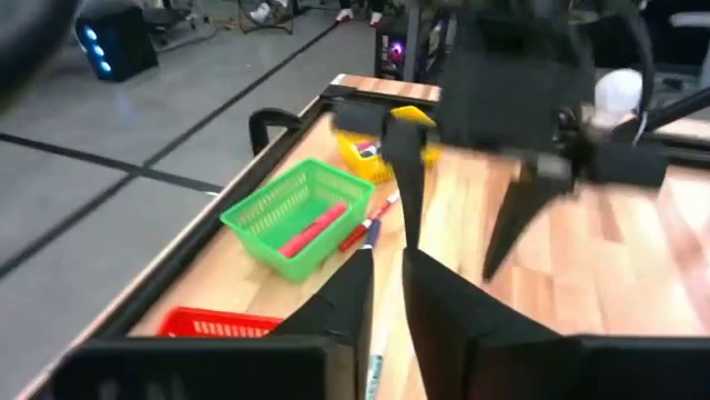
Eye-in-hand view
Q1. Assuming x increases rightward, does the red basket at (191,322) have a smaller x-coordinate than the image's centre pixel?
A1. yes

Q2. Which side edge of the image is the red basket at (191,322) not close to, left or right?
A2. right

